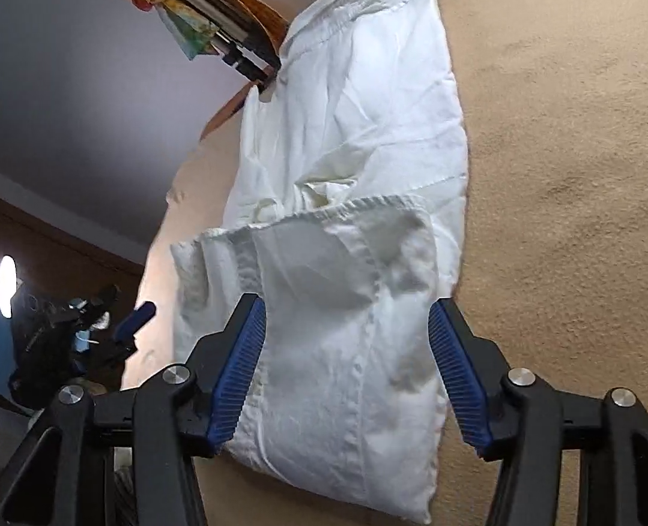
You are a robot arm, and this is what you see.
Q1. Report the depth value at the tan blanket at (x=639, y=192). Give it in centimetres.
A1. Approximately 11.4 centimetres

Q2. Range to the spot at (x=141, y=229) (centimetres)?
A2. Approximately 146.8 centimetres

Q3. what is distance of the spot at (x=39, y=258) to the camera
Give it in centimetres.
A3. Approximately 133.1 centimetres

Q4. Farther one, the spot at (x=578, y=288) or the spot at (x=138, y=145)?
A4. The spot at (x=138, y=145)

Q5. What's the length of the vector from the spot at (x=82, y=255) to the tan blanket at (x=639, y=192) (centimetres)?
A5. Approximately 191.4 centimetres

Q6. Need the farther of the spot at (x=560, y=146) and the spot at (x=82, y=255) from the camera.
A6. The spot at (x=82, y=255)

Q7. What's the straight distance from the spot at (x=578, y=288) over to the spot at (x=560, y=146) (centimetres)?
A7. Approximately 7.3 centimetres

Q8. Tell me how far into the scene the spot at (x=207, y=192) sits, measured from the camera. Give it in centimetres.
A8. Approximately 49.4 centimetres

